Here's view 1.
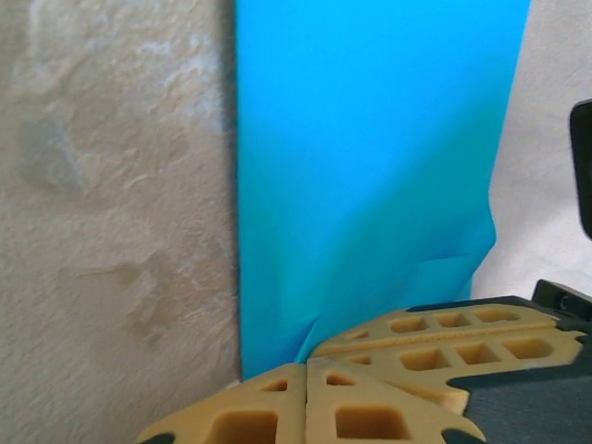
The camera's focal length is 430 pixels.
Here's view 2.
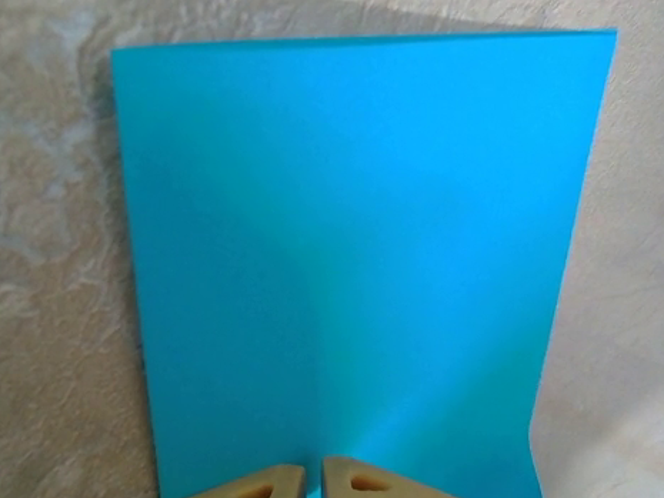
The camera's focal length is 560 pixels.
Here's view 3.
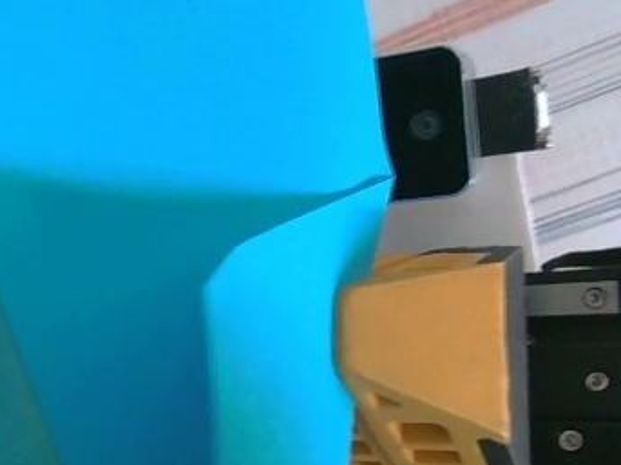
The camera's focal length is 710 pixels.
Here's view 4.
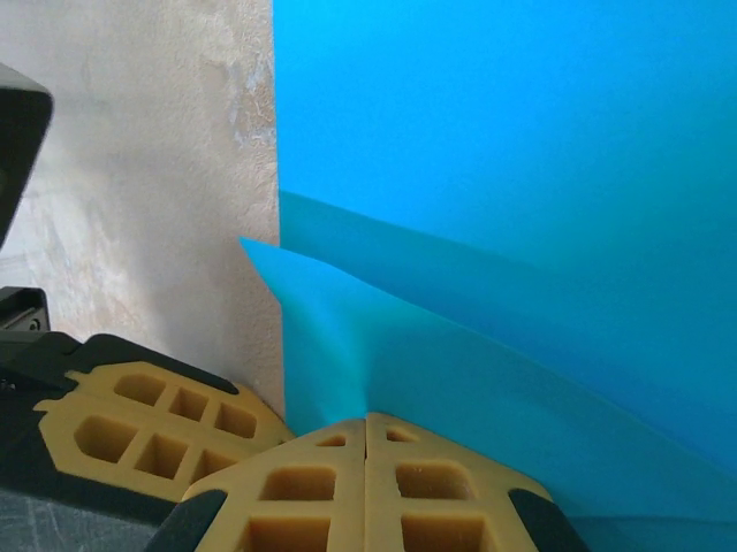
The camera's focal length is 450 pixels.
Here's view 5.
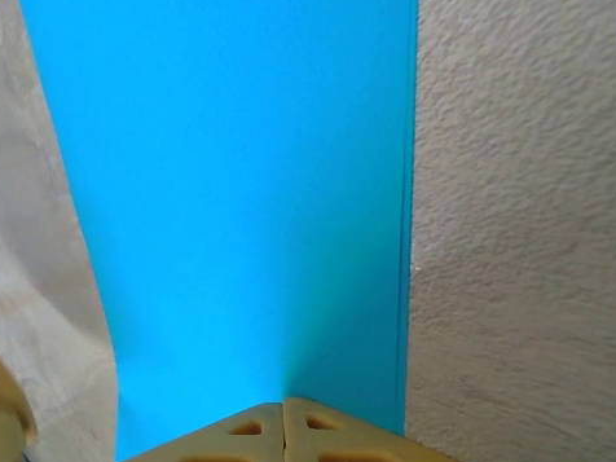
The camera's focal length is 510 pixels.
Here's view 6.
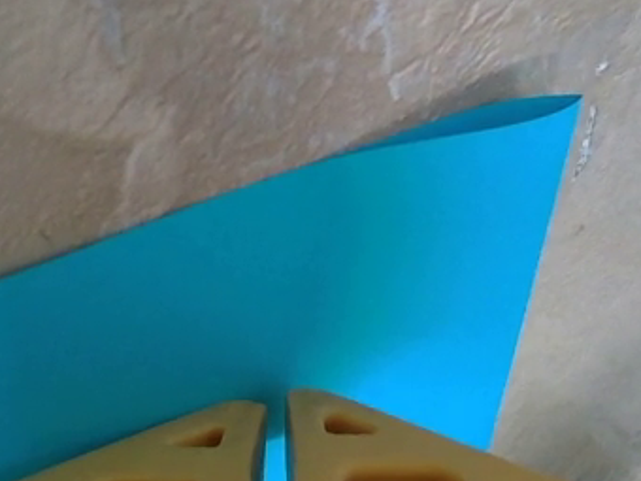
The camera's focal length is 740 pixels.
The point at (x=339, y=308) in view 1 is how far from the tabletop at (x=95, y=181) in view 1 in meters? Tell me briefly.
About 0.069 meters.
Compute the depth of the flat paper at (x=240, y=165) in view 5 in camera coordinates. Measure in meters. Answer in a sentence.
It's roughly 0.079 meters from the lens.
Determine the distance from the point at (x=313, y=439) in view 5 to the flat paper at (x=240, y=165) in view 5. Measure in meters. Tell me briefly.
Roughly 0.043 meters.
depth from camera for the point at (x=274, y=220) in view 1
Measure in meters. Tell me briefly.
0.085 meters.
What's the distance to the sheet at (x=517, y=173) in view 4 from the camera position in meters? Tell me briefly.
0.059 meters.
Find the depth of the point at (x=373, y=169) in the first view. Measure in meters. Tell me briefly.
About 0.100 meters.
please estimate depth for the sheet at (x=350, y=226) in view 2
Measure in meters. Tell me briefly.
Around 0.078 meters.
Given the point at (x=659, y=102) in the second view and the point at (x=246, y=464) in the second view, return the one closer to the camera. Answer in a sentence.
I'd say the point at (x=246, y=464) in the second view.
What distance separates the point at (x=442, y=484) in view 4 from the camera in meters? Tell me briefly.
Approximately 0.073 meters.
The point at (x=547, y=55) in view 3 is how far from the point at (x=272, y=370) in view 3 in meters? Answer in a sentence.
They're about 0.667 meters apart.
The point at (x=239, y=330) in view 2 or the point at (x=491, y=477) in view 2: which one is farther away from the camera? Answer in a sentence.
I think the point at (x=491, y=477) in view 2.
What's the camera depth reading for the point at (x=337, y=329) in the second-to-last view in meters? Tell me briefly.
Depth: 0.076 meters.
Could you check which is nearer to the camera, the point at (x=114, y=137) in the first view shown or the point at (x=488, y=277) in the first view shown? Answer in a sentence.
The point at (x=114, y=137) in the first view shown sits closer.
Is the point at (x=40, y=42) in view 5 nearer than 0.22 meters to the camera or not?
Yes
